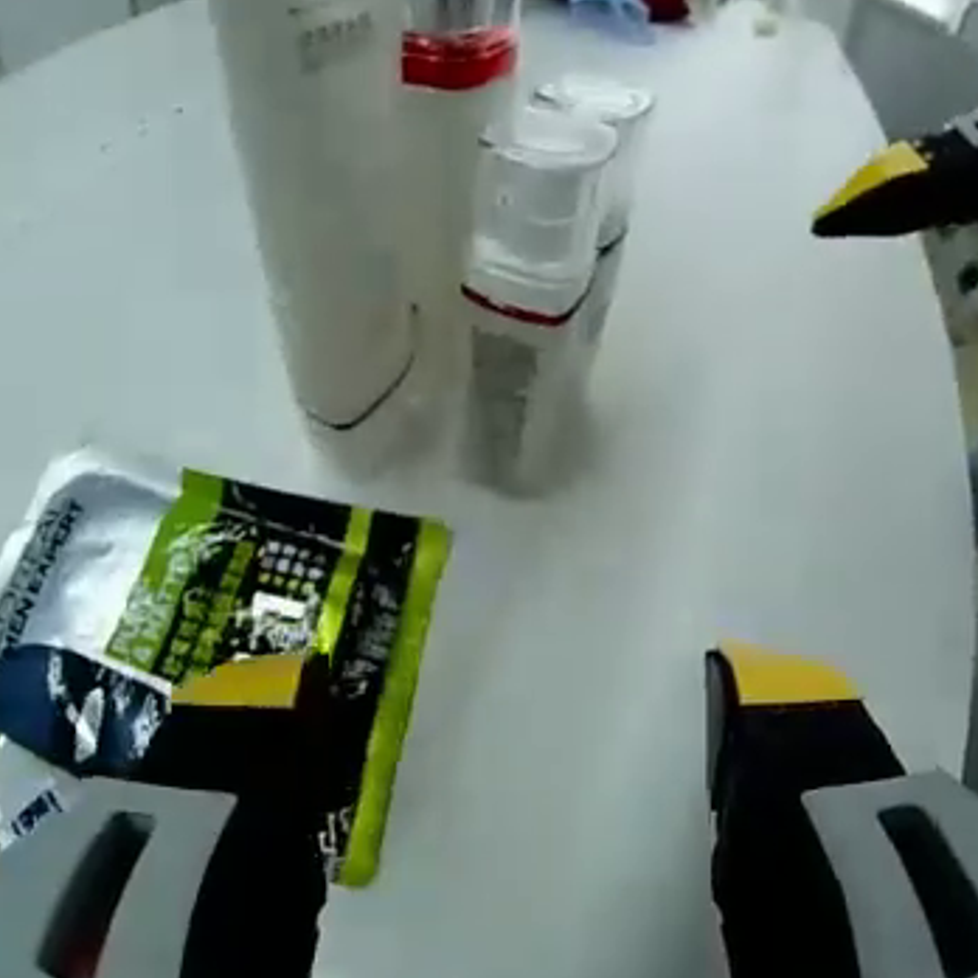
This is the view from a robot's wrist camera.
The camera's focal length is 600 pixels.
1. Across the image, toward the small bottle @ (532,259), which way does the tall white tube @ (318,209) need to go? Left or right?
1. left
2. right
2
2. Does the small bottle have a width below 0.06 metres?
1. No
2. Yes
2
